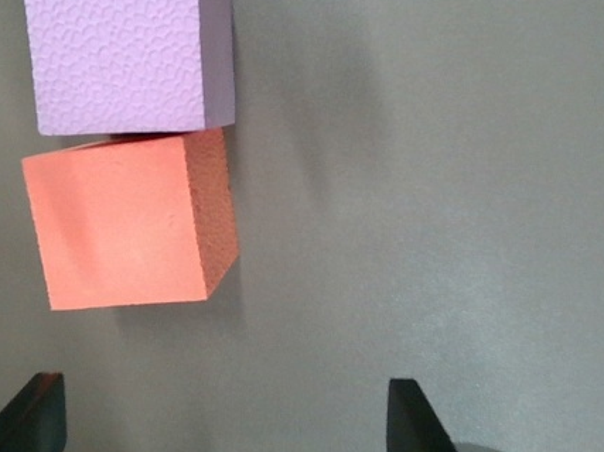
> Swinging the camera left or right would put the pink block at pixel [130, 23] closer to the centre of view. Which is it?
left
> In image coordinates where y increases downward, which object has the bigger y value: the pink block at pixel [130, 23] or the red block at pixel [133, 215]?
the red block
